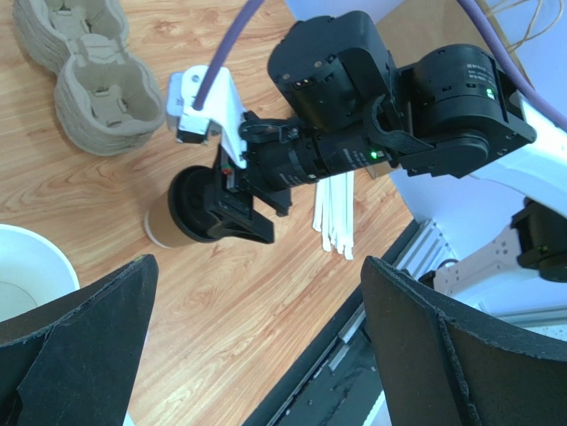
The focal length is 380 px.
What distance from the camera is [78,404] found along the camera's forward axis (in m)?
0.082

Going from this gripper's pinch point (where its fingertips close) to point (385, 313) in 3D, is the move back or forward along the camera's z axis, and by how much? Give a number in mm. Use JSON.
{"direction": "back", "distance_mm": 30}

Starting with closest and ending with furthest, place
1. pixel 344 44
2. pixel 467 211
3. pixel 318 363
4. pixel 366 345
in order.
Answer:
pixel 344 44, pixel 318 363, pixel 366 345, pixel 467 211

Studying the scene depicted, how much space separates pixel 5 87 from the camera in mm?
433

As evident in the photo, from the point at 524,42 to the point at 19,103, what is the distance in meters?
0.789

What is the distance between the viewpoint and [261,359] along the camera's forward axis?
1.759ft

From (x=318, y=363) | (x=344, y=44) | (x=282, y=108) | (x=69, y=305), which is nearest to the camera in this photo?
(x=69, y=305)

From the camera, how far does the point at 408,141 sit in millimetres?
261

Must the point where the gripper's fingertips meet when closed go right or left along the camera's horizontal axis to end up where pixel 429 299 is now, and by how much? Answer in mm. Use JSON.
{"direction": "right", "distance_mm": 47}

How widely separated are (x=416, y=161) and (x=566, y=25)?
589 mm

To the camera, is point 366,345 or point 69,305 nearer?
point 69,305

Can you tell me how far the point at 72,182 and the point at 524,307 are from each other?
0.967 metres

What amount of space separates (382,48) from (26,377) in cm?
25.8

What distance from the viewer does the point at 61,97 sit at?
1.330ft

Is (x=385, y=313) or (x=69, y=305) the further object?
(x=385, y=313)

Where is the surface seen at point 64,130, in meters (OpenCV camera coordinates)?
(-0.273, -0.103, 0.460)

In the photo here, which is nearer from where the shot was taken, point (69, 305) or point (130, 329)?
point (69, 305)

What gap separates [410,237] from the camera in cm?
88.8

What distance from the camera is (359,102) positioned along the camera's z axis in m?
0.261

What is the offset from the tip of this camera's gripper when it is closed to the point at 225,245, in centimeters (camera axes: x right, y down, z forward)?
(-7.6, 2.7, 41.0)

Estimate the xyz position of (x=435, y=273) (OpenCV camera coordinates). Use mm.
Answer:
(244, 98, 630)

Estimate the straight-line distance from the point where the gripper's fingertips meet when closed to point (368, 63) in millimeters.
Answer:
151

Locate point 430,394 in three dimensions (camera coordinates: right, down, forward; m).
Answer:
(0.034, 0.042, 0.090)

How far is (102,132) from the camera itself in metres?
0.398

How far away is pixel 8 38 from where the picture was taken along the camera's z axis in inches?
17.81

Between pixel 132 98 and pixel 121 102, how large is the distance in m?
0.015
